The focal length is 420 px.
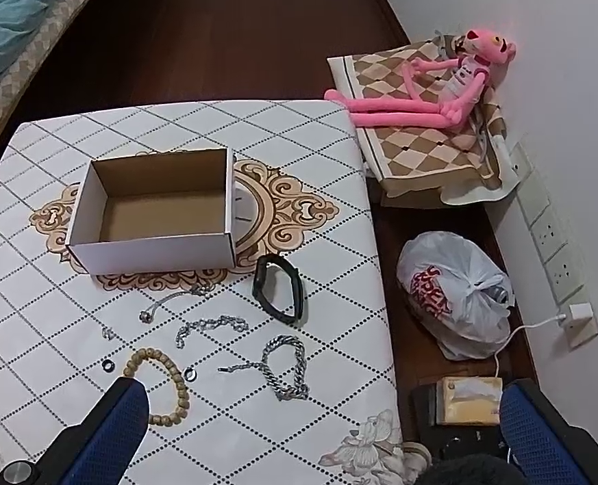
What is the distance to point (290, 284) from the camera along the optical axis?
0.459 metres

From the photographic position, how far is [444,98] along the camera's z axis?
2.950 feet

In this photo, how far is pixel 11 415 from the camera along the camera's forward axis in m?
0.358

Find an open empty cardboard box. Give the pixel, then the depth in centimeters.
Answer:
(155, 211), 50.3 centimeters

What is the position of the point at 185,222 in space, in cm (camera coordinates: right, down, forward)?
(-13.7, -2.4, 49.6)

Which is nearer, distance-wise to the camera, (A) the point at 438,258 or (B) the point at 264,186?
(B) the point at 264,186

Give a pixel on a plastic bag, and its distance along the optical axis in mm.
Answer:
(457, 296), 746 mm

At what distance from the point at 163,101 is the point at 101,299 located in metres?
1.016

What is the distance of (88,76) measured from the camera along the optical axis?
4.467 ft

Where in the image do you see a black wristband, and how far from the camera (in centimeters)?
[280, 289], 45.6 centimeters

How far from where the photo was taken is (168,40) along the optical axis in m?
1.495

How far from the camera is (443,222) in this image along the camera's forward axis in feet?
3.319

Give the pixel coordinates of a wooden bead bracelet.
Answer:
[169, 385]

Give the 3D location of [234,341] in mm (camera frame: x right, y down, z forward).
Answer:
(-67, 100, 423)

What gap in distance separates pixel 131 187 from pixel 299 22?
1386 mm

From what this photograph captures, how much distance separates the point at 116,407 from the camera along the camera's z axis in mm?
91

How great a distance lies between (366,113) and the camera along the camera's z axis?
0.947 metres

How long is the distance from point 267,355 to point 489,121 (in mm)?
752

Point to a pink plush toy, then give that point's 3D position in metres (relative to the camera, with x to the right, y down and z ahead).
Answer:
(469, 78), at (0.372, -0.369, 0.834)

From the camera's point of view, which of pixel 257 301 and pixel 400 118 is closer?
pixel 257 301

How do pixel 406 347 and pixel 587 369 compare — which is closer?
pixel 587 369

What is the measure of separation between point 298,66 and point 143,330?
1224 mm
